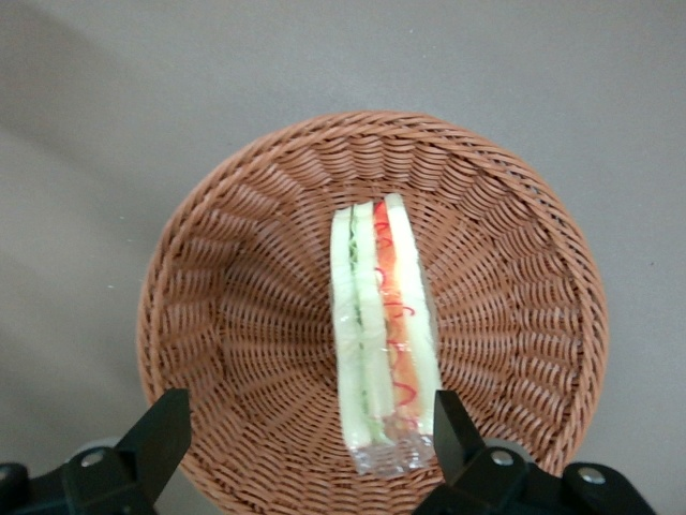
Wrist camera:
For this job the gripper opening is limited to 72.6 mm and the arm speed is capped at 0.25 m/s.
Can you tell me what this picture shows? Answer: A wrapped sandwich lies in a round brown wicker basket on a grey surface, with two black gripper fingers reaching in from the bottom edge.
Teleop check — nudging the hand 2 centimetres forward, would it still be short of the sandwich at (x=384, y=323)? Format: JSON Answer: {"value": true}
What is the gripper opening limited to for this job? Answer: The gripper opening is limited to 72.6 mm.
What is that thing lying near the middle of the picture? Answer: It's a sandwich in clear plastic wrapping.
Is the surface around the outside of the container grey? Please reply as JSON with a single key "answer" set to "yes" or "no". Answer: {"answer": "yes"}
